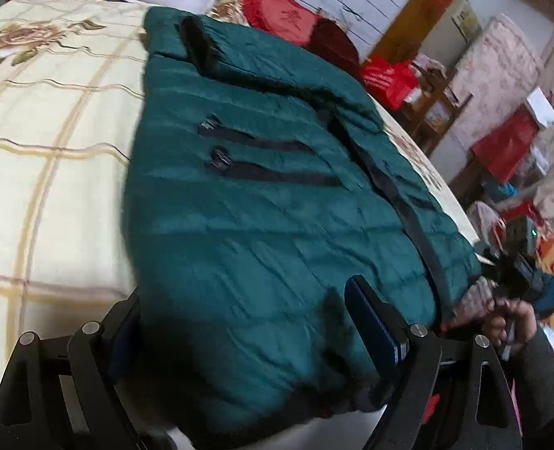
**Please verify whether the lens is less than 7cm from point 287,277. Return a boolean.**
False

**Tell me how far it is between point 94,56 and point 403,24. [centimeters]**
177cm.

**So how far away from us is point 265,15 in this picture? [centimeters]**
87cm.

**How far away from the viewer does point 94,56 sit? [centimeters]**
20cm.

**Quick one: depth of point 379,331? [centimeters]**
8cm.

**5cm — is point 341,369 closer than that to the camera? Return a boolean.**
False

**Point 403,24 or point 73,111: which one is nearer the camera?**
Point 73,111.

